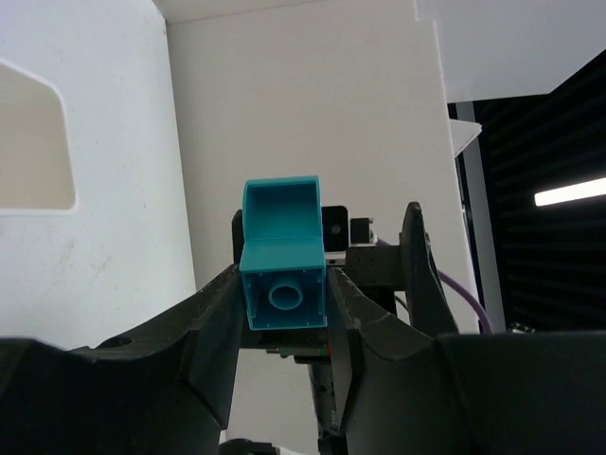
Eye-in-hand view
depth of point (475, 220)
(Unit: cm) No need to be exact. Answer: 406 centimeters, roughly.
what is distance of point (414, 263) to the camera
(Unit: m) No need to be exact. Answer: Approximately 0.18 meters.
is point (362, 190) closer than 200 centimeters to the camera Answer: yes
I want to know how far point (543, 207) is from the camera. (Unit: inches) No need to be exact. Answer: Point (543, 207) sits about 131 inches away.
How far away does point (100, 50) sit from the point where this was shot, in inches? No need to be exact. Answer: The depth is 18 inches.
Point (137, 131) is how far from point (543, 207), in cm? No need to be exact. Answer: About 367 centimeters, straight-line.
